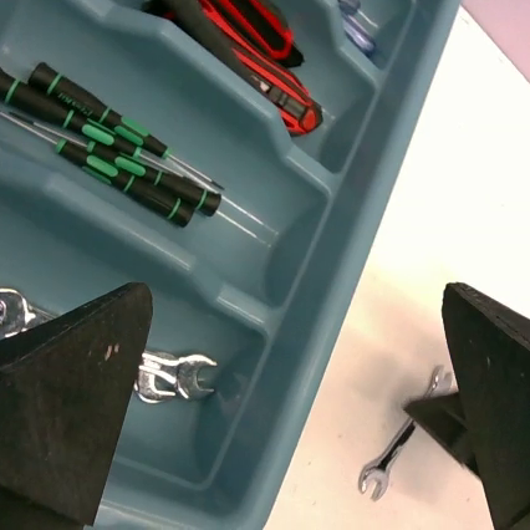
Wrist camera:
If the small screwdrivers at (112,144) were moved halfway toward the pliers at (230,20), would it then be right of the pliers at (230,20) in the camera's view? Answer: No
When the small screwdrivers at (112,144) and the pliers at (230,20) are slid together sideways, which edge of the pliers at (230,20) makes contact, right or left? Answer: Left
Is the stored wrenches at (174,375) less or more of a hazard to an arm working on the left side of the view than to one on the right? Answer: More
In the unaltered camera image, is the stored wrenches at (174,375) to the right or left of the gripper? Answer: Left
